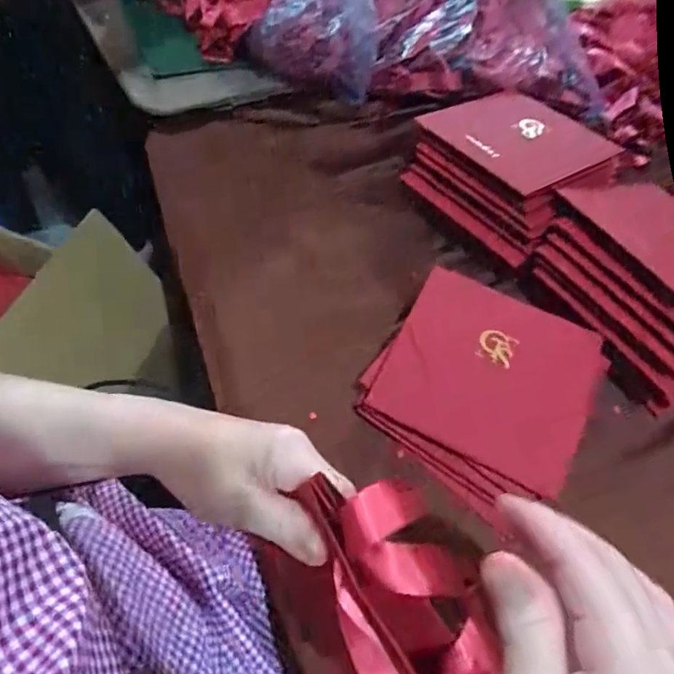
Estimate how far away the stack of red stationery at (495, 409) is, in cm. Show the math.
Edges: (363, 372), (570, 466)
Actual size ≈ 17.1 cm
Size in the image = √((570 - 363)² + (466 - 372)²) = 227 px
Focal length ≈ 560 px
Distance = focal length · actual size / size in the image = 560 · 17.1 / 227 = 42.2 cm
